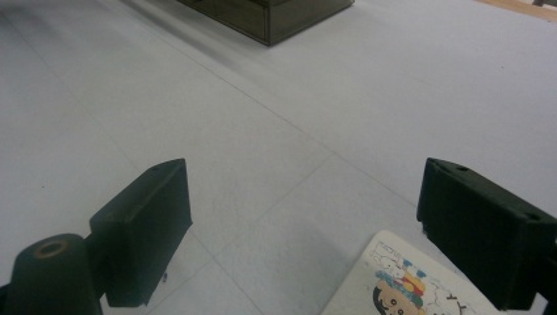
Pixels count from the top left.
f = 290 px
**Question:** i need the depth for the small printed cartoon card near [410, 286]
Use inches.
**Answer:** 4.9 inches.

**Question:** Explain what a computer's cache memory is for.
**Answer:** It keeps frequently used data close to the processor so that it can be reached faster.

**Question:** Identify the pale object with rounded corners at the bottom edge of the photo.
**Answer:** It looks like a card or board printed with a cartoon picture.

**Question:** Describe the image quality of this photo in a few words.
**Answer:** Slightly soft and grainy, with muted colours.

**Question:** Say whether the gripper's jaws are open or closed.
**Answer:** The gripper's jaws are open, with a wide gap between them.

